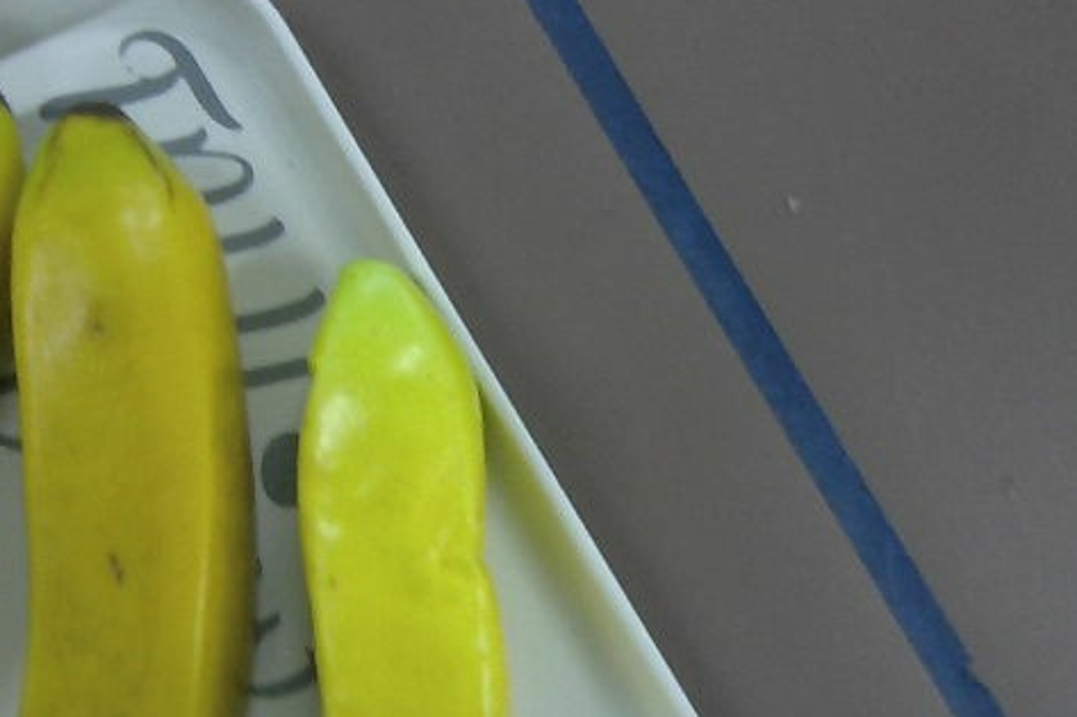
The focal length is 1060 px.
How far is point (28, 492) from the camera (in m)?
0.166
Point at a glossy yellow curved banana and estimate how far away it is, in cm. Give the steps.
Pixel: (404, 608)
Endpoints: (306, 567), (483, 561)
Apparent size = sqrt((483 - 306)^2 + (567 - 561)^2) = 177 px
Physical size: about 3.0 cm
Depth = focal length * physical size / apparent size = 1060 * 3.0 / 177 = 18.0 cm
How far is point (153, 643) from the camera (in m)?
0.164
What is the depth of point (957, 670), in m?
0.224
